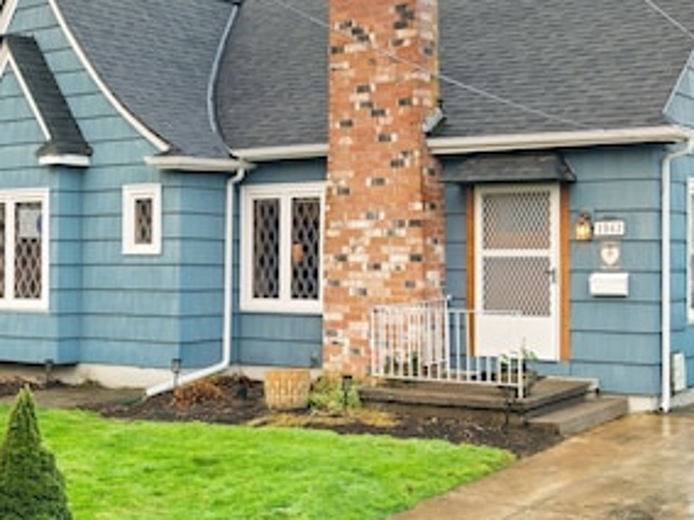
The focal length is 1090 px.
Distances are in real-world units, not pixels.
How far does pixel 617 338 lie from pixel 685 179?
2006 mm

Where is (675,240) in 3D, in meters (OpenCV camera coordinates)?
(3.53, -0.21, 11.81)

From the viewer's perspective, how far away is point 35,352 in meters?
13.9

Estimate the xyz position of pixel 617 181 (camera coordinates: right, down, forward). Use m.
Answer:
(2.86, -0.83, 11.63)

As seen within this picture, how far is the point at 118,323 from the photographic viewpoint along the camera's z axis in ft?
44.9

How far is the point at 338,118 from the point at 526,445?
15.9 ft

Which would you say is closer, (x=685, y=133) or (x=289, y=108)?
(x=685, y=133)

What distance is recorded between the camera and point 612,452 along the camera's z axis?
9.47 metres

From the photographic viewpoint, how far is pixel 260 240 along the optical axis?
547 inches

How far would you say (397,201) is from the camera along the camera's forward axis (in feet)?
40.2

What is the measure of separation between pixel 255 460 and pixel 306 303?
15.4 feet

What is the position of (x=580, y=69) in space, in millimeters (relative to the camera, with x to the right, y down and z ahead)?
(2666, -2182, 12485)

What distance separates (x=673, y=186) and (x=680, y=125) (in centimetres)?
68

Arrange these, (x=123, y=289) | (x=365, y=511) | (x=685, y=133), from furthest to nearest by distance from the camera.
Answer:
1. (x=123, y=289)
2. (x=685, y=133)
3. (x=365, y=511)

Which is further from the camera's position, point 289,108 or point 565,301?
point 289,108

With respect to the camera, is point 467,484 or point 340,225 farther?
point 340,225

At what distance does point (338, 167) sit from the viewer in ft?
41.9

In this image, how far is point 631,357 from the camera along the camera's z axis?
1159cm

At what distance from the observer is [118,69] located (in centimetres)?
1410

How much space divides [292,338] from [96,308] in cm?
255

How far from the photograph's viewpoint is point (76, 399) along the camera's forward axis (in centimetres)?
1293

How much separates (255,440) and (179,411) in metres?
2.43

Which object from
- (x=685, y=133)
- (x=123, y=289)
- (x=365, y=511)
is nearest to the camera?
(x=365, y=511)
